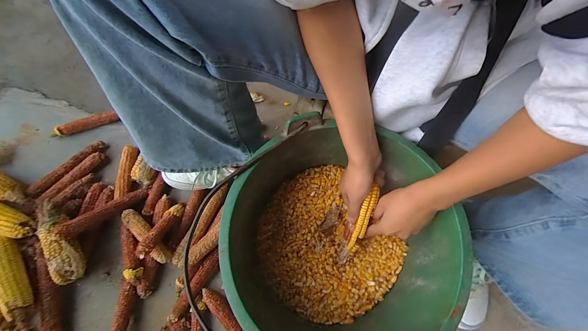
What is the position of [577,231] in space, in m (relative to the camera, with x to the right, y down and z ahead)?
(0.289, 0.068, 0.260)

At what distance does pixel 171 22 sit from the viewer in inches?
8.11

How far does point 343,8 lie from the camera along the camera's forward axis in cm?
28.7

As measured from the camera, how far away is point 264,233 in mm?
459

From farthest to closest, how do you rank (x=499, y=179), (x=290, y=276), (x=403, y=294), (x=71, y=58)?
(x=71, y=58)
(x=290, y=276)
(x=403, y=294)
(x=499, y=179)

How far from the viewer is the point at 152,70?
10.09 inches

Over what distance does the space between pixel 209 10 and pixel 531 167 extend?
1.052 feet

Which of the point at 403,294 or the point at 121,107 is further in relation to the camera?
the point at 403,294

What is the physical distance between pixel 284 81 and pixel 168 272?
44.8cm

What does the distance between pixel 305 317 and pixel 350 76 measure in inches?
14.64

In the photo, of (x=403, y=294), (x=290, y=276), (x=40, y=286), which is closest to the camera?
(x=403, y=294)

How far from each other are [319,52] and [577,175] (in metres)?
0.281

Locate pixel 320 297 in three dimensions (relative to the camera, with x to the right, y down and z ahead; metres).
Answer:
(0.044, 0.215, 0.415)

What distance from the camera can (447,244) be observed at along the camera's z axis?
33.8 cm

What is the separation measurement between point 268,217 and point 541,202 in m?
0.388

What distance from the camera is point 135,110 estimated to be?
32.6 cm

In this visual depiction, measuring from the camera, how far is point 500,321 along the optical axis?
489 millimetres

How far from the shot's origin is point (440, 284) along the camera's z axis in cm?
31.9

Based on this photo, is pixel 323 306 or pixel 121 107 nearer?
pixel 121 107

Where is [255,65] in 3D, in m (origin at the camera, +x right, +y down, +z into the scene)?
(-0.043, -0.112, 0.285)

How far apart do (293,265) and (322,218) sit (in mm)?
94

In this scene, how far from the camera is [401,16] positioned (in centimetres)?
27.9

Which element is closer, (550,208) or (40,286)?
(550,208)
